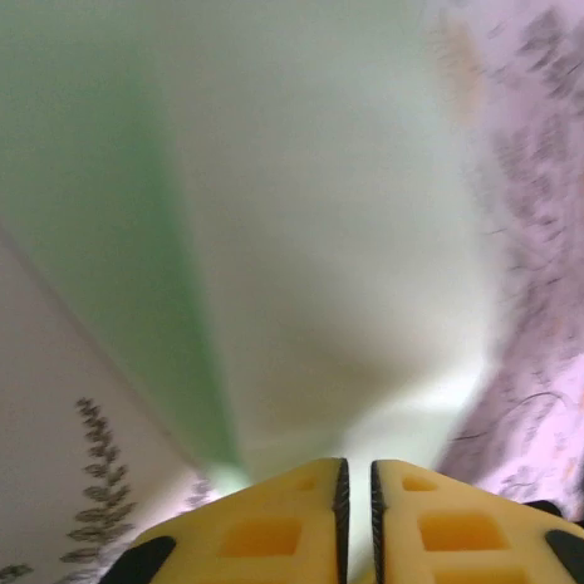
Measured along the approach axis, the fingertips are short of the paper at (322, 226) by 34 mm.
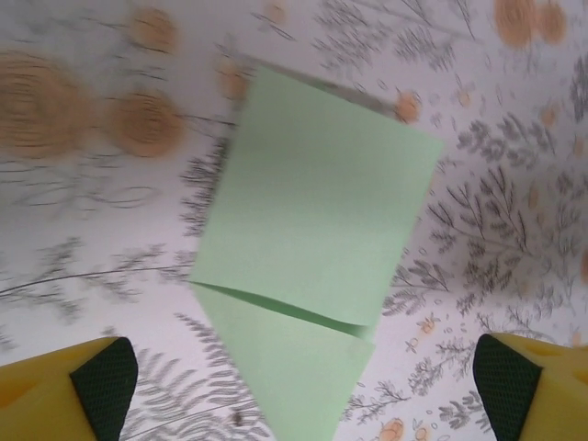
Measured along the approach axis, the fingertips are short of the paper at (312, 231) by 93 mm.
